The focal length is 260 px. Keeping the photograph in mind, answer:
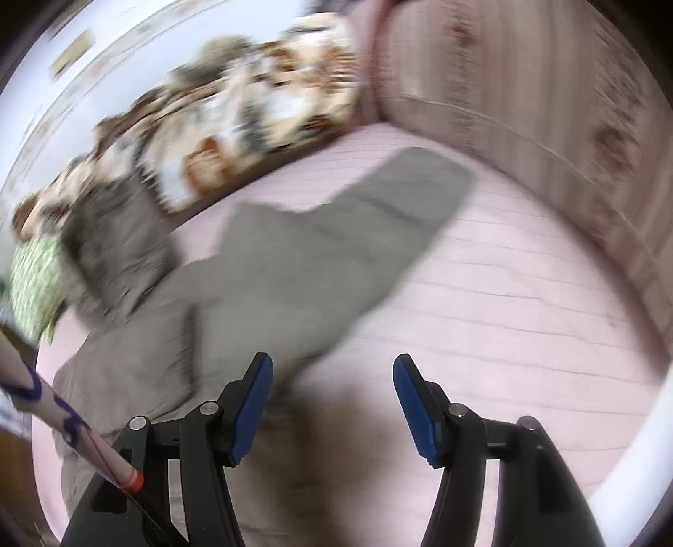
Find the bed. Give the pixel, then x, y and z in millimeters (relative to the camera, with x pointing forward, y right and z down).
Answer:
[526, 295], at (200, 188, 4)

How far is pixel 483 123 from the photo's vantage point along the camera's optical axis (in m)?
0.278

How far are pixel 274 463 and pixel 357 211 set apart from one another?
0.896 feet

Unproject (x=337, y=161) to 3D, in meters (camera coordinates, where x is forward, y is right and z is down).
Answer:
(0.434, 0.010, -0.238)

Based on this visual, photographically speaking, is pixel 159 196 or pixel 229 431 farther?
pixel 159 196

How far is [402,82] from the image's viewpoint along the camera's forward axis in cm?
37.6

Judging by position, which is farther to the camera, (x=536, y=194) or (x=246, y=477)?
(x=536, y=194)

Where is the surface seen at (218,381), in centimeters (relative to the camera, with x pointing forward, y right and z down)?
(21.7, -10.8, 8.5)

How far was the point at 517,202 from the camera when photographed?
26.6 centimetres

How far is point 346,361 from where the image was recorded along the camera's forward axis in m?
0.224

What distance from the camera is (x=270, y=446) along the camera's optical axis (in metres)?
0.193

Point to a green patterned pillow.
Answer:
[34,278]

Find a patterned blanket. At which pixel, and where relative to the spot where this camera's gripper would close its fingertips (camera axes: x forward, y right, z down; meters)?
[253,110], offset (0.267, -0.156, -0.388)

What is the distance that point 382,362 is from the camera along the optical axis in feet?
0.703

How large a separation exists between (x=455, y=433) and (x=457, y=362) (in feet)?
0.473

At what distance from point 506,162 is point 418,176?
0.483ft

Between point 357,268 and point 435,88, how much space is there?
375 millimetres

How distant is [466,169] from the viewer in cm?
29.9

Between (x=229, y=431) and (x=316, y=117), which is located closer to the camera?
(x=229, y=431)

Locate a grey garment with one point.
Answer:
(320, 253)

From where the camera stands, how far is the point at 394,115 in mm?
459
